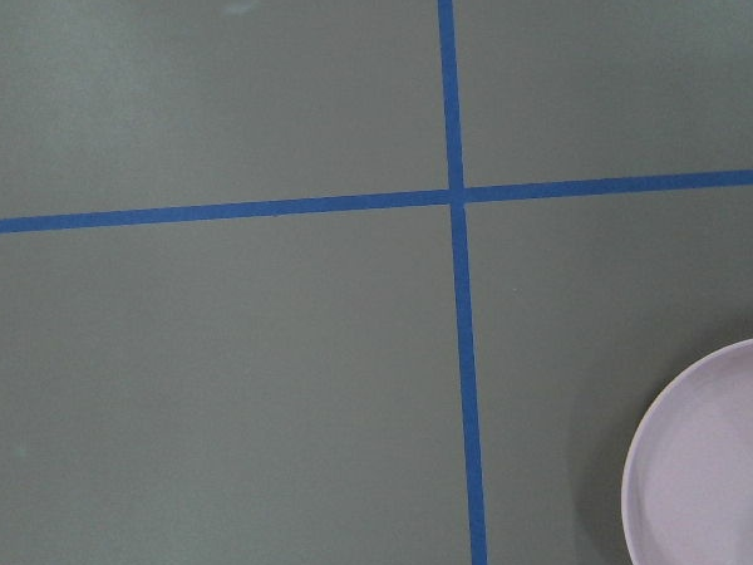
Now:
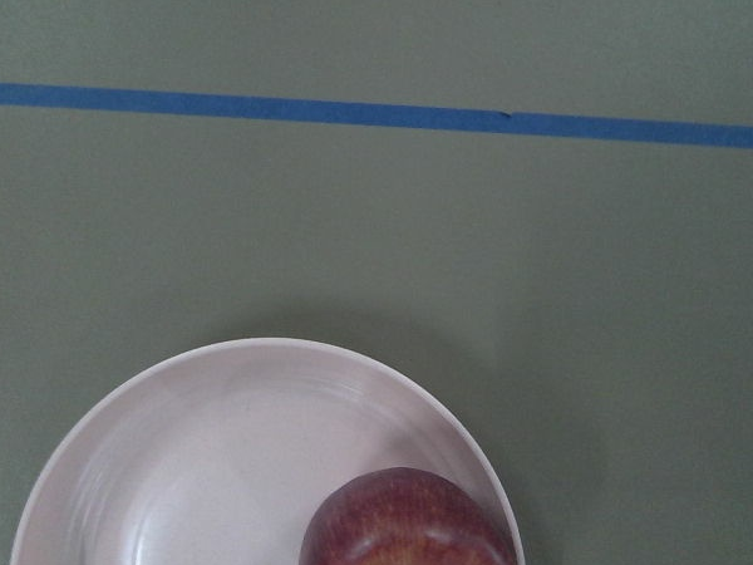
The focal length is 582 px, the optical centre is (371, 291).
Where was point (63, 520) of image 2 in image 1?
[632, 475]
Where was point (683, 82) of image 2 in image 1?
out of view
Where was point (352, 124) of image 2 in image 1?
out of view
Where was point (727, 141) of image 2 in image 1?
out of view
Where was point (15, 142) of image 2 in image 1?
[531, 225]
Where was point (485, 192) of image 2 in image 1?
out of view
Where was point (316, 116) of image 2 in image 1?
[740, 182]
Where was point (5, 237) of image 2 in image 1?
[534, 291]
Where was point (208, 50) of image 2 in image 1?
[657, 146]
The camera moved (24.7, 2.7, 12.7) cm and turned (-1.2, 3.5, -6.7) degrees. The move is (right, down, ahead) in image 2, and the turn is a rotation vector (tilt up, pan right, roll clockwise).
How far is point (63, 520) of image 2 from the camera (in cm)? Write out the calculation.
In image 1: (632, 475)
Lens distortion: small
Corrected for the turn = (632, 475) rotated by (1.2, -3.5, 6.7) degrees = (567, 484)
Shift in x = 567 - 63 = 504 px
Pixels from centre = 567 - 371 = 196 px
Depth = (focal length × move right - pixels from centre × move ahead) / shift = (582 × 24.7 - 196 × 12.7) / 504 = (14375.4 - 2489.2) / 504 = 11886.2 / 504 = 23.6 cm
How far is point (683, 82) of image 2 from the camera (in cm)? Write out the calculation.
In image 1: out of view, so can't triangulate
Estimated depth ≈ 26.1 cm
